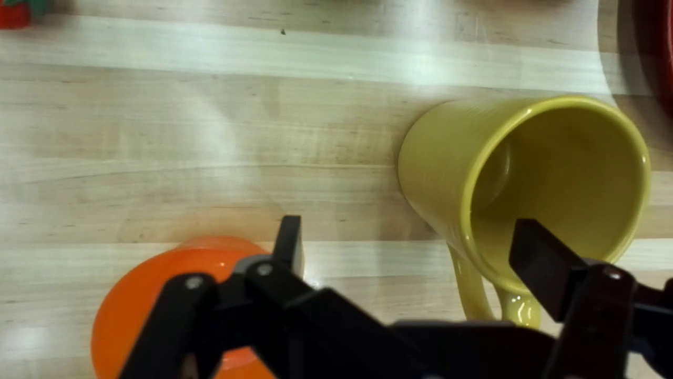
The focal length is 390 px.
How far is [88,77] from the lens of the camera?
0.219 metres

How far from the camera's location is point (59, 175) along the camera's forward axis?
0.751ft

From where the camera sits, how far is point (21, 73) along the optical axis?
0.701ft

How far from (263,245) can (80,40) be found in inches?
6.21

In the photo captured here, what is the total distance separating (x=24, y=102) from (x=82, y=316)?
13.6 centimetres

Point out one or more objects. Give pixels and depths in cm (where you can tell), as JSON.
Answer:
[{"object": "orange bowl", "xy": [146, 300]}, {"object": "yellow cup", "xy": [439, 163], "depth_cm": 18.4}]

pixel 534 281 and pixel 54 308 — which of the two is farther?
pixel 54 308

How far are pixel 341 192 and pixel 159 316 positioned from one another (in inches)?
6.77

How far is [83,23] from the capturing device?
21.2cm

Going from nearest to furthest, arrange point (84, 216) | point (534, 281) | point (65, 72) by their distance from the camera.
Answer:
point (534, 281)
point (65, 72)
point (84, 216)

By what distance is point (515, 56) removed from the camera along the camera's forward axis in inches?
9.88

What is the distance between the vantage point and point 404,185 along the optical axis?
244 mm

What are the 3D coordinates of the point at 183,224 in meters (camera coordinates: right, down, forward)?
(-0.098, 0.021, 0.246)

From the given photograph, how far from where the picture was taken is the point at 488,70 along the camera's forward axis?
251 mm

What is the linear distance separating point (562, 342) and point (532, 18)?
0.233m

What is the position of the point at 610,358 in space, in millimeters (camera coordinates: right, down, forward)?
(53, 33, 76)

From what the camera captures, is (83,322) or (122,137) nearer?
(122,137)

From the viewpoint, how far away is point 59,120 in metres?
0.222
